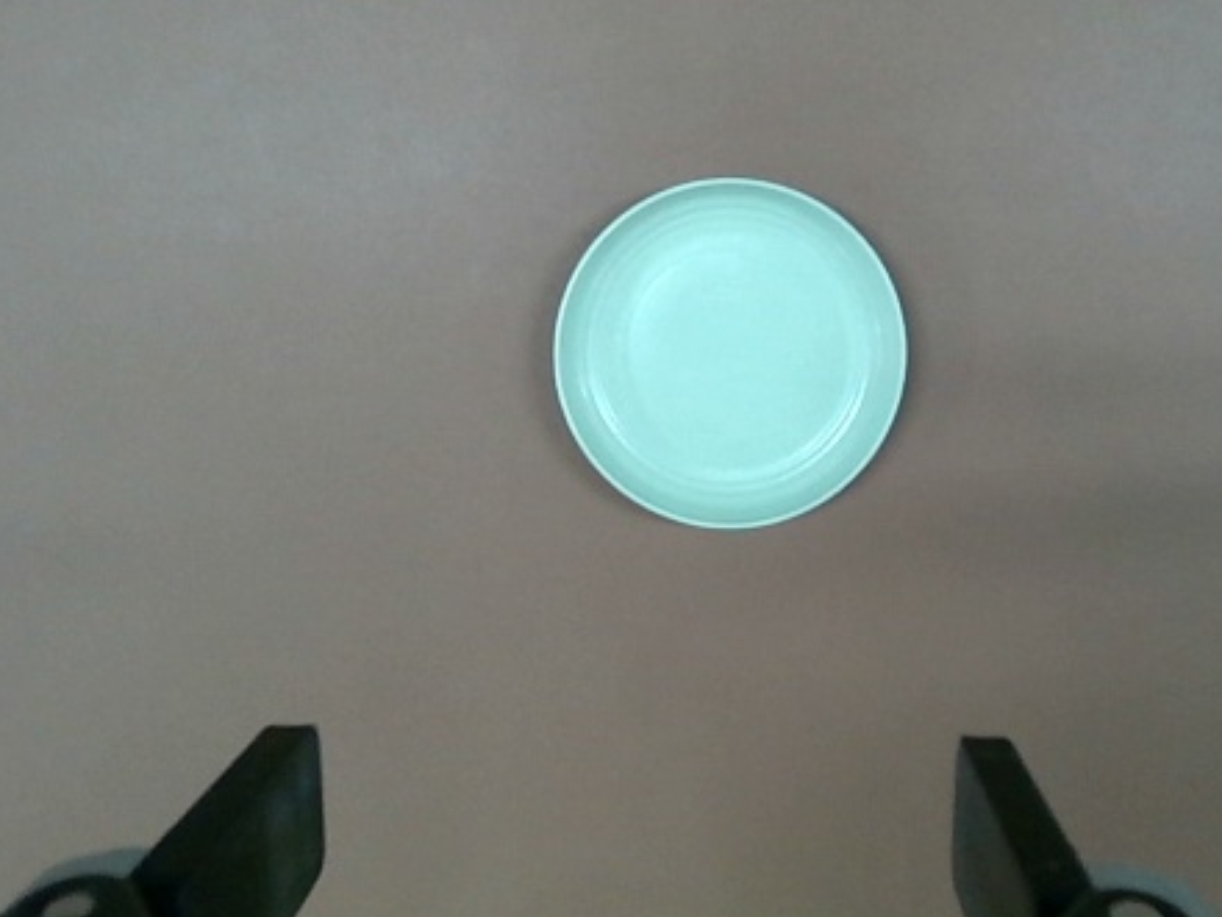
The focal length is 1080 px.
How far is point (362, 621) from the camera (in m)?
0.65
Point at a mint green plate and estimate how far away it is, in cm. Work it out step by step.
Position in the image: (734, 393)
Opposite edges: (554, 354), (906, 354)
Apparent span = 906 − 554 = 352 px
Real span ≈ 19.9 cm
Distance = focal length × real span ÷ apparent span = 1080 × 19.9 ÷ 352 = 61.1 cm
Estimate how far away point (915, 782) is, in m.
0.67
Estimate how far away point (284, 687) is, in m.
0.66
